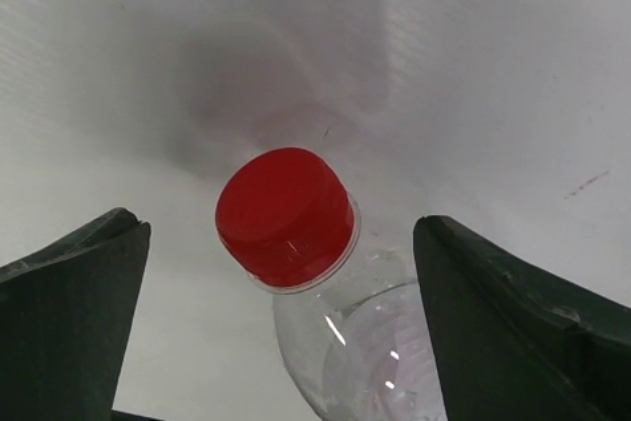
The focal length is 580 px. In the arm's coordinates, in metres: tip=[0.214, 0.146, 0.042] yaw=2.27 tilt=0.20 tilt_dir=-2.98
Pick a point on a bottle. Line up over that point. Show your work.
Bottle: at (388, 383)
Where the gripper would land: (278, 214)
Gap right in the image ≈ 0.035 m
Gap up in the image ≈ -0.069 m
Image right, in the arm's axes = (cos(yaw), sin(yaw)) = (cos(2.27), sin(2.27)) = (-0.644, 0.765)
Image up, in the arm's axes = (-sin(yaw), cos(yaw)) = (-0.765, -0.644)
Move = gap right · image right + gap up · image up = 0.035 · (-0.644, 0.765) + (-0.069) · (-0.765, -0.644) = (0.030, 0.071) m
Goal = tip + move = (0.214, 0.146) + (0.030, 0.071) = (0.244, 0.217) m
Length of the move = √(0.030² + 0.071²) = 0.077 m
Lined up already (within 0.02 m)? 0.077 ≥ 0.02, so no
